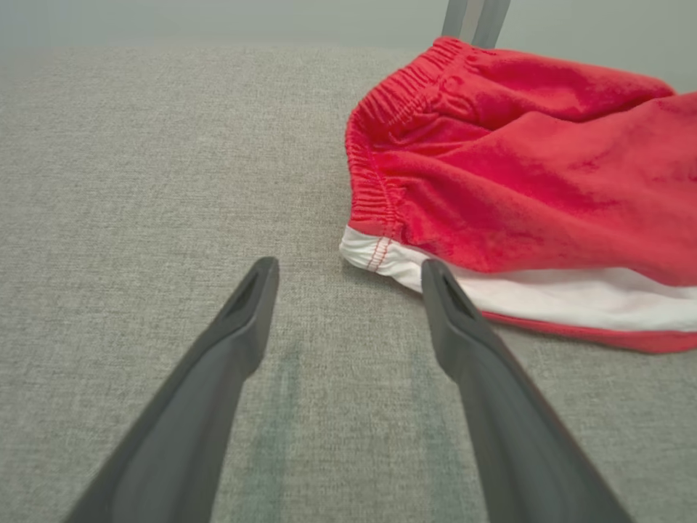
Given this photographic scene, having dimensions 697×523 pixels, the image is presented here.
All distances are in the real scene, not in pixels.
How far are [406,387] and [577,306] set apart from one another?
0.074 metres

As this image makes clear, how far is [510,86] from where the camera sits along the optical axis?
0.532ft

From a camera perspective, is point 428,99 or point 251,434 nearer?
point 251,434

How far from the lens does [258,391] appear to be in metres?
0.126

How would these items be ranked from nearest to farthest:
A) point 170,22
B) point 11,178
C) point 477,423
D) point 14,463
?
1. point 477,423
2. point 14,463
3. point 11,178
4. point 170,22

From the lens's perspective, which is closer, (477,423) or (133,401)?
(477,423)

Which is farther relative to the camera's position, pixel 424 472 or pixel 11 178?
pixel 11 178

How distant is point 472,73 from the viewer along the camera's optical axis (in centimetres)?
15.3

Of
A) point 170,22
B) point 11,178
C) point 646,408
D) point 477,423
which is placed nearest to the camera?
point 477,423

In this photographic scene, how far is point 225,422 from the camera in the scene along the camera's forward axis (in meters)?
0.071

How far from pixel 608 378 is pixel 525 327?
0.113 feet

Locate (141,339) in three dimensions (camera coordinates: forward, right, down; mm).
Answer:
(133, -79, 30)

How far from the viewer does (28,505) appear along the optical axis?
0.342 ft

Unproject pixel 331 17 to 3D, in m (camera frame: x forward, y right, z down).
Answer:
(0.545, -0.027, -0.391)

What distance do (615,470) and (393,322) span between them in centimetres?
9.0

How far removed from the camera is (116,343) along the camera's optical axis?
0.132 m

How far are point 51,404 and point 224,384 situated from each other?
0.097 meters

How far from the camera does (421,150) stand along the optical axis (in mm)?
148

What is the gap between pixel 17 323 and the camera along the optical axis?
13.4cm

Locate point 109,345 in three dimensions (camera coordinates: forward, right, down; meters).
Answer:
(0.131, -0.091, 0.032)

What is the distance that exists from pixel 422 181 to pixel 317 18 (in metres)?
0.547

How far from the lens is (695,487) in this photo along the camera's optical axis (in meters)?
0.118

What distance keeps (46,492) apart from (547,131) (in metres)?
0.224
